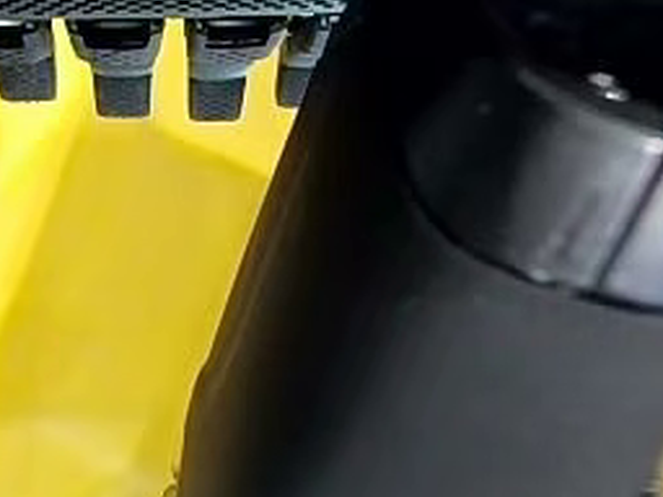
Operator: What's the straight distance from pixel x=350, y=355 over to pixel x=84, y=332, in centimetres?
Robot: About 57.9 centimetres
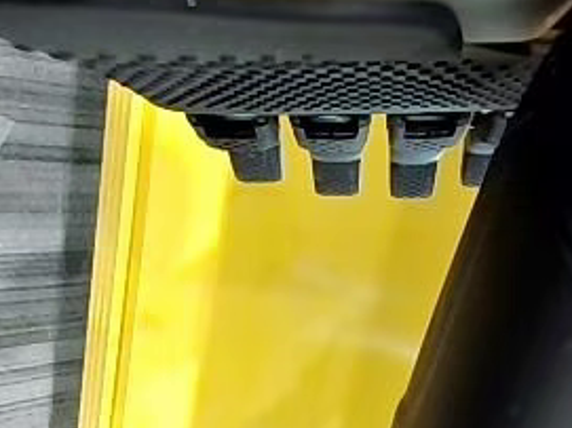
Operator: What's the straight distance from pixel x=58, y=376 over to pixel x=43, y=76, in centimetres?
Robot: About 31.2 centimetres
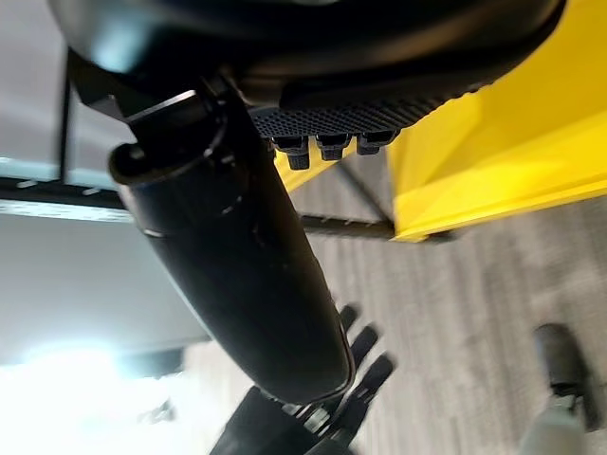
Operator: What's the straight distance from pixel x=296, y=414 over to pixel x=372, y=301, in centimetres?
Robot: About 77.4 centimetres
